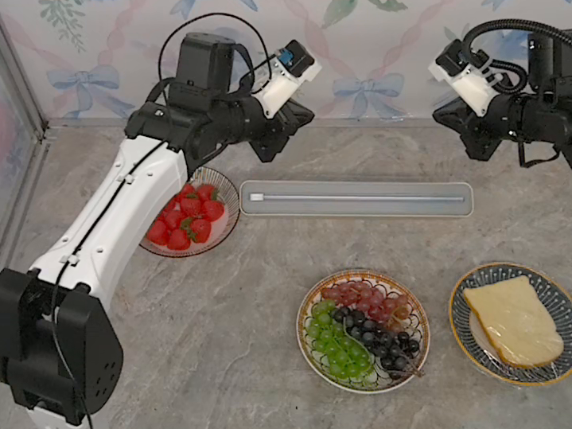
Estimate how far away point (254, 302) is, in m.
0.98
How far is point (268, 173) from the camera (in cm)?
114.3
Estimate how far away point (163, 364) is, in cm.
91.4
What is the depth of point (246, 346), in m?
0.93
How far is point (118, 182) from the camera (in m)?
0.56
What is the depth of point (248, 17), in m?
1.08
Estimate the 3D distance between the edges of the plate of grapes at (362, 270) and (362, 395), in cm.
19.7
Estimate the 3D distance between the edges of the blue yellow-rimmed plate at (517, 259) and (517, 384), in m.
0.22
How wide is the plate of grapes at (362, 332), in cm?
21.0
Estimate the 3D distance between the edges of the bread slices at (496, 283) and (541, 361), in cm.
13.3
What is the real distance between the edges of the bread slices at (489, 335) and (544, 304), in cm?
10.9
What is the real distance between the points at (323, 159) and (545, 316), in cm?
48.9
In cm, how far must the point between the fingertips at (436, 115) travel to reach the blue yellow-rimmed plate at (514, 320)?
34.7
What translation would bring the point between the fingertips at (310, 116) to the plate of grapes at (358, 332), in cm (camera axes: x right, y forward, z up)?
7.5, 7.1, -31.7
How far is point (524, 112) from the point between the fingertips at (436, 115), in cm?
16.0
